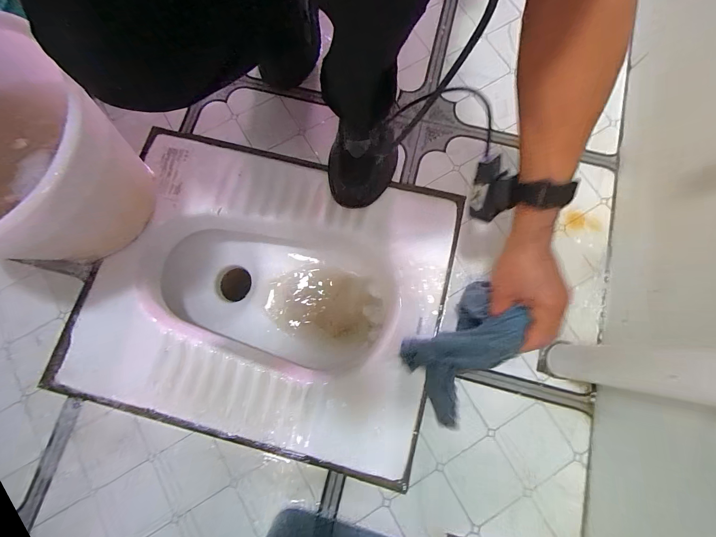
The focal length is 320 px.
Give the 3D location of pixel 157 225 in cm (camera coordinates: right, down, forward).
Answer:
(-31.9, -6.9, 50.4)

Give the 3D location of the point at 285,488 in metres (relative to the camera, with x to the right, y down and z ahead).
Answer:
(-0.100, 0.303, 0.436)

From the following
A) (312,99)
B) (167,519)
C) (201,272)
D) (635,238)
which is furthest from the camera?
(201,272)

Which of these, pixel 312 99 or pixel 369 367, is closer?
pixel 369 367

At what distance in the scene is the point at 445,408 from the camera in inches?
18.25

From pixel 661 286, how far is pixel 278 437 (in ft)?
1.843

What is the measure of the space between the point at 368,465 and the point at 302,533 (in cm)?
11.6

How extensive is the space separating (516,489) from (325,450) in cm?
27.2

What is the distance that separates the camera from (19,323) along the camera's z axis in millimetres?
450

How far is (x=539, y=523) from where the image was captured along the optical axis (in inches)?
16.90

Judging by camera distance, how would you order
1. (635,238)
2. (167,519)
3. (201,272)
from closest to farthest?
(167,519) < (635,238) < (201,272)

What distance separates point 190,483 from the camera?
43.5 cm

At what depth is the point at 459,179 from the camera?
54.2 cm

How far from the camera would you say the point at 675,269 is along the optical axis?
1.334 feet

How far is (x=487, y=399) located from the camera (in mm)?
469

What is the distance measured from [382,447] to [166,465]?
0.988ft

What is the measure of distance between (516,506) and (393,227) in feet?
1.435

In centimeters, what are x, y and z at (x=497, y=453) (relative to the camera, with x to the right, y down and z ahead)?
(19.9, 26.5, 45.2)

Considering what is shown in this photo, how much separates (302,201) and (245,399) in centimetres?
32.5

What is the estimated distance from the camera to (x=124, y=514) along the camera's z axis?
42.1 cm

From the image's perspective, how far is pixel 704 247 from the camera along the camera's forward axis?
1.255ft

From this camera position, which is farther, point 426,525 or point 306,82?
point 306,82

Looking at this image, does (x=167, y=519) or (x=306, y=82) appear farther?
(x=306, y=82)
